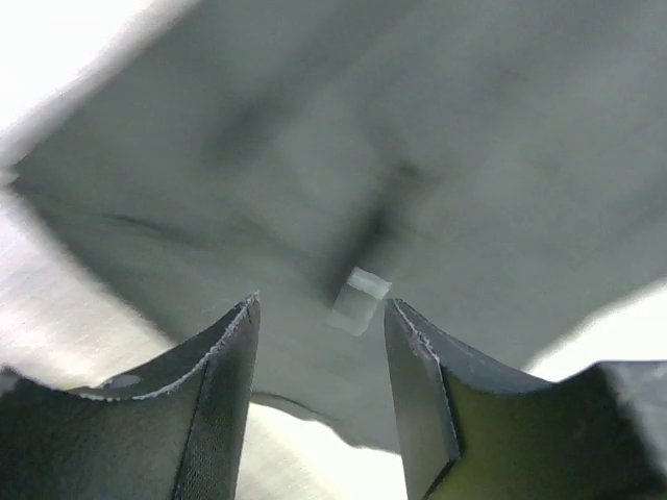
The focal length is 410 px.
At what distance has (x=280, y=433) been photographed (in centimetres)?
31.1

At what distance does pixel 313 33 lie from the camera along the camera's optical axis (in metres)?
0.196

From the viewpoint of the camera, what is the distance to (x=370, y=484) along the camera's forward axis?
362 millimetres

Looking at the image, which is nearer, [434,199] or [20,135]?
[20,135]

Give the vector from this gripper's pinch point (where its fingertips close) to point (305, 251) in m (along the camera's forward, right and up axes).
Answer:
(0.092, -0.013, 0.019)

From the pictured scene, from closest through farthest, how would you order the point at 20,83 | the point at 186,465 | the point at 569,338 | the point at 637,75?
the point at 186,465 < the point at 20,83 < the point at 637,75 < the point at 569,338

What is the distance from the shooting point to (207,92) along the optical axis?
0.198m

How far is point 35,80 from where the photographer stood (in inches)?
7.07

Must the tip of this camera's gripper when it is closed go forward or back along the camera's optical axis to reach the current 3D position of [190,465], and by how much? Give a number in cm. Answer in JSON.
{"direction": "back", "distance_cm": 7.7}

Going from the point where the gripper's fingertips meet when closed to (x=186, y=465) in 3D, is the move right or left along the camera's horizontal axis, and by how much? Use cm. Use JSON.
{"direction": "left", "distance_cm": 2.2}

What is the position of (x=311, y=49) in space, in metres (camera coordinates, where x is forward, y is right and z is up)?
(0.199, -0.011, 0.099)

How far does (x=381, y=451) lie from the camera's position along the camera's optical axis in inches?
13.60

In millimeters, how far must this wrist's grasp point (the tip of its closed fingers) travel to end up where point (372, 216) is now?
101

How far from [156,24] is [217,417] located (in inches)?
6.84

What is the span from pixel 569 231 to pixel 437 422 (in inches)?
9.34

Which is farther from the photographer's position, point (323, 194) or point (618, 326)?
point (618, 326)

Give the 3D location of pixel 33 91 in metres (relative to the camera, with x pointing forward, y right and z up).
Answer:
(0.181, -0.134, 0.072)

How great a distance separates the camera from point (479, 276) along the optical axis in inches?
10.95

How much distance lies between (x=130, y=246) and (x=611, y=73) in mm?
288

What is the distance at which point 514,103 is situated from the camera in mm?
232

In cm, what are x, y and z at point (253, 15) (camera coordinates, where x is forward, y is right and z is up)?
(18.8, -3.7, 11.0)

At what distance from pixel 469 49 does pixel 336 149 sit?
8.8 centimetres

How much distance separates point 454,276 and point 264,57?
0.178 m

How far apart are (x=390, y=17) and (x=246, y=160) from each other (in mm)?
101

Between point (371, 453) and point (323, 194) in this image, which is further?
point (371, 453)

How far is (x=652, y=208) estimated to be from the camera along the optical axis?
0.278 metres

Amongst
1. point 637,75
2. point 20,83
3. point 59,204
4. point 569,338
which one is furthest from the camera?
point 569,338
